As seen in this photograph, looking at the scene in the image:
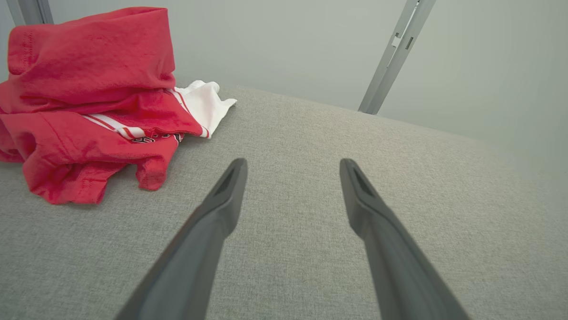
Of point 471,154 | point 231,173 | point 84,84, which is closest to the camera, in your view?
point 231,173

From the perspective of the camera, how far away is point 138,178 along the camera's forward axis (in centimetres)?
22.4

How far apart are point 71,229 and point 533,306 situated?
0.44m

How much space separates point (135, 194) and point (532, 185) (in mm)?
619

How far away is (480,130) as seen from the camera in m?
0.84

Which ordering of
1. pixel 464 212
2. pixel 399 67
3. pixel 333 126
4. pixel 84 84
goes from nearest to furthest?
pixel 84 84, pixel 464 212, pixel 333 126, pixel 399 67

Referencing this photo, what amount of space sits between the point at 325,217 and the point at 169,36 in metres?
0.27

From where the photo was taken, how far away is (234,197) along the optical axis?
8.5 centimetres

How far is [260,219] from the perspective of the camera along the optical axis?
8.92 inches

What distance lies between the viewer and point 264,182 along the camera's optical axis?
26.0cm

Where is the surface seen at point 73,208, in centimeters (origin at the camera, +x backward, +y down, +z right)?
(-19.7, 4.2, -18.4)

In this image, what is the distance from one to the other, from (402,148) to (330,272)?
26.8cm

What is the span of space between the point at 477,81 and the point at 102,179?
98.8 centimetres

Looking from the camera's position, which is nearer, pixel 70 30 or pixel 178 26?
pixel 70 30

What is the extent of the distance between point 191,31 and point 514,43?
959 millimetres

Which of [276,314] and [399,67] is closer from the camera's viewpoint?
[276,314]

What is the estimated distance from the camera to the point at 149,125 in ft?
0.81

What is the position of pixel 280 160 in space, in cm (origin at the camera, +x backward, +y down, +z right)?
(-29.2, 0.1, -0.4)

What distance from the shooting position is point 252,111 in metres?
0.38

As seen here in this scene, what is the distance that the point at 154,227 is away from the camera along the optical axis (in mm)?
200

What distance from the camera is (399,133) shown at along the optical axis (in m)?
0.44

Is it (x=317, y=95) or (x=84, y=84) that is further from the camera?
(x=317, y=95)

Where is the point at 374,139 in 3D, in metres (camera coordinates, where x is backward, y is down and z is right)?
(-0.389, -0.034, 0.152)
